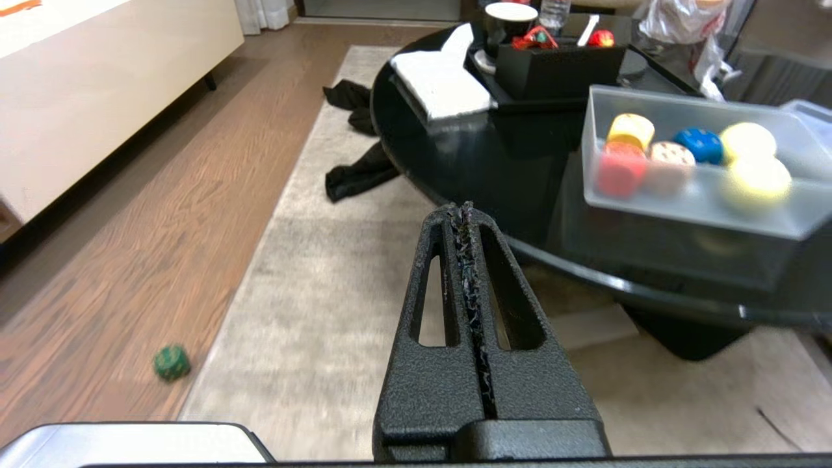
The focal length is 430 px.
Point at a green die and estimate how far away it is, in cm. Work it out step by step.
Location: (172, 361)
Edge pixels: (163, 347), (178, 378)
Size in the image = √((178 − 163)² + (378 − 347)²) = 34 px
Physical size ≈ 6.3 cm
Depth = focal length × physical size ÷ size in the image = 430 × 6.3 ÷ 34 = 79.7 cm
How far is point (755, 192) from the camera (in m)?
0.43
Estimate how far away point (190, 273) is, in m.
0.97
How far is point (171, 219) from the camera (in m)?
1.11
